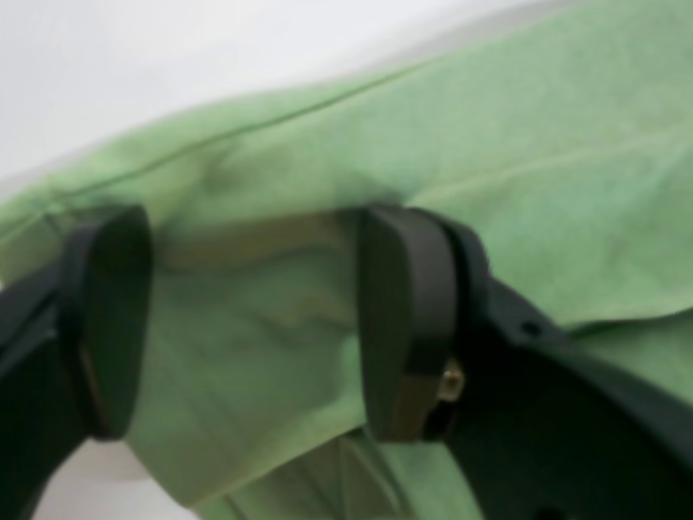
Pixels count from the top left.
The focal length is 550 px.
The vector from the surface at (479, 114) to the surface at (396, 115) has a length of 1.8 cm.
The surface at (152, 221) appears at a camera distance of 10.8 cm.
Relative to the camera, the surface at (531, 491) sits at a depth of 7.9 cm.
The photo places the surface at (396, 115) at a depth of 11.2 cm.
